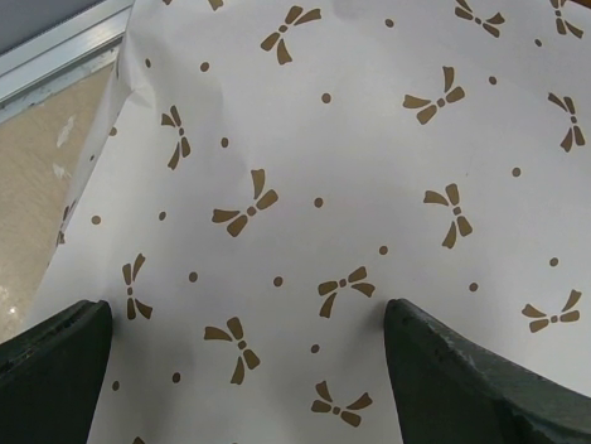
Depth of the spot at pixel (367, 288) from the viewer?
~15.1 cm
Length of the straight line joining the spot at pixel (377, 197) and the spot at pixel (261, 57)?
~5.0 cm
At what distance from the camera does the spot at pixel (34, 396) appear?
~9.7 cm
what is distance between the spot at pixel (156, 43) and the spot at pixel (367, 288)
~8.9 cm
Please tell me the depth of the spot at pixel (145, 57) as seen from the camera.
~15.0 cm
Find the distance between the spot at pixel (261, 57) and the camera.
~14.8 cm
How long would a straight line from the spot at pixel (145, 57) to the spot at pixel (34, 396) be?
~9.4 cm
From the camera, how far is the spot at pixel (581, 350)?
~16.1 cm
